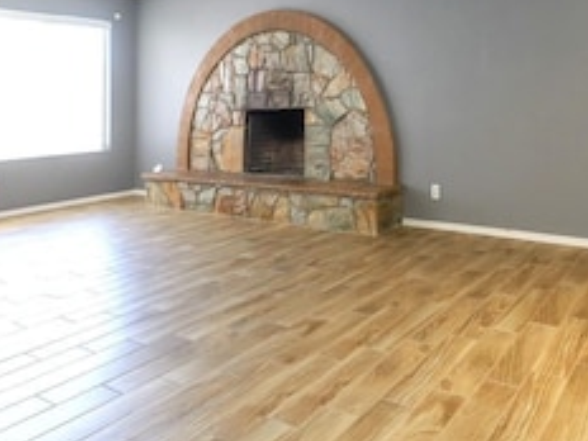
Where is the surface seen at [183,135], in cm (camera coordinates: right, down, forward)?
(-108, -101, 629)

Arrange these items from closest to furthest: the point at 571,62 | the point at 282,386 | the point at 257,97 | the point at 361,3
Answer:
the point at 282,386
the point at 571,62
the point at 361,3
the point at 257,97

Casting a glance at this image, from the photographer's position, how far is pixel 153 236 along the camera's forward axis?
4991 millimetres

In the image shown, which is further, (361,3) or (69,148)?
(69,148)

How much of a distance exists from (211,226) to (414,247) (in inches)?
75.4

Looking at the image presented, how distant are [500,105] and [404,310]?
199 centimetres

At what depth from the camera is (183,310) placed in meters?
3.33

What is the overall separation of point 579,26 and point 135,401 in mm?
3521

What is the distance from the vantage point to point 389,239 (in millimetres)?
4438

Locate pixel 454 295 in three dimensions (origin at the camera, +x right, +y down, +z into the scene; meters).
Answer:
(0.98, 0.41, 3.17)

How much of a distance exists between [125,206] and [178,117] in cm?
107

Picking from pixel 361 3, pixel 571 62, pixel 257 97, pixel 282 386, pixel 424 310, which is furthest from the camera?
pixel 257 97

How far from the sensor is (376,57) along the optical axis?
4681mm

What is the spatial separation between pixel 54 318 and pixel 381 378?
186cm

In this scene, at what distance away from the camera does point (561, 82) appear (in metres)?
3.65

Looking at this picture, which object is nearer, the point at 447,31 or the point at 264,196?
the point at 447,31

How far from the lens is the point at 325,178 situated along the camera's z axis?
5237 millimetres

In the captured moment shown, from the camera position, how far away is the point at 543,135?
3831 mm

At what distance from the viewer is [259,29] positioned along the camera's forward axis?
539cm

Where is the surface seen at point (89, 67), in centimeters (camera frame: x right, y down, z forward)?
(-216, -183, 662)

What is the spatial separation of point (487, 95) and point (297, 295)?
2.17 m

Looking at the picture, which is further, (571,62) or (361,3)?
(361,3)

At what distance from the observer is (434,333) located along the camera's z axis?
2728 mm
